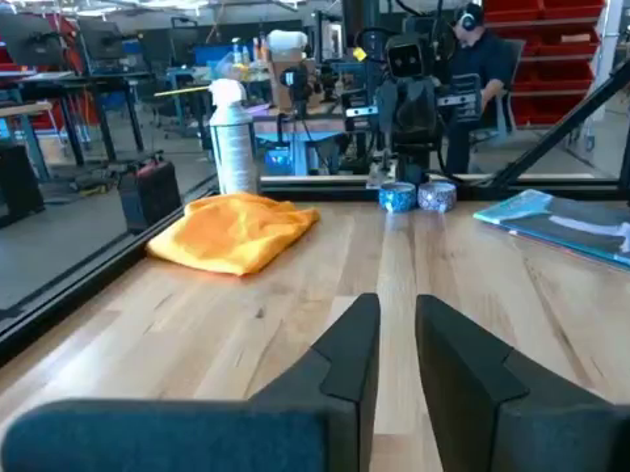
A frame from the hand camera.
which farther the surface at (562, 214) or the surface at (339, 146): surface at (339, 146)
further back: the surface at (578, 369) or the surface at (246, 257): surface at (246, 257)
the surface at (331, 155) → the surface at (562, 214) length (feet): 6.5
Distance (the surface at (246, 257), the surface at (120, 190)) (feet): 8.7
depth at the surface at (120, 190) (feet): 9.5
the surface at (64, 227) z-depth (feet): 10.4
